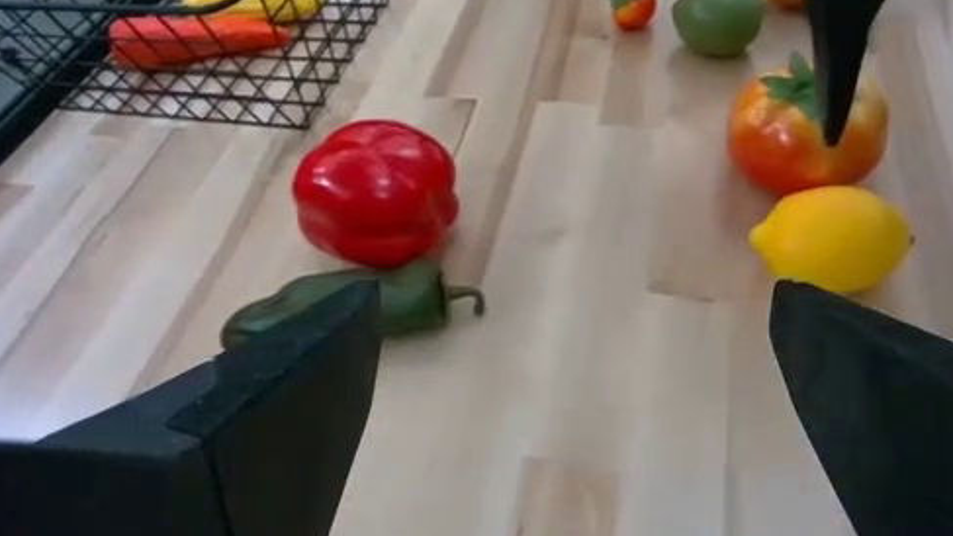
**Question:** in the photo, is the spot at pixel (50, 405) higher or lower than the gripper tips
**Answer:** The spot at pixel (50, 405) is lower in the photo.

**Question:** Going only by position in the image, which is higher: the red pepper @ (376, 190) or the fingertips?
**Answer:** The red pepper @ (376, 190) is higher in the image.

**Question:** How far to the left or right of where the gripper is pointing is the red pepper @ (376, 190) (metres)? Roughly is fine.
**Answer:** My estimate is 0.08 metres left.

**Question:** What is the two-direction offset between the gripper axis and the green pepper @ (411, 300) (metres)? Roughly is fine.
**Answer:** Go 0.07 metres left and 0.10 metres down.

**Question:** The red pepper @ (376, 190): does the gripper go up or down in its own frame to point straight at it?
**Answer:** It's down in the gripper's frame.

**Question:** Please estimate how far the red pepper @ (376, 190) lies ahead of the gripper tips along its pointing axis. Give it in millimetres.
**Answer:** Roughly 206 millimetres.

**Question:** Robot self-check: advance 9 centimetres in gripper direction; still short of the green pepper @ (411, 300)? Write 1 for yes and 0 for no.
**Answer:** 1

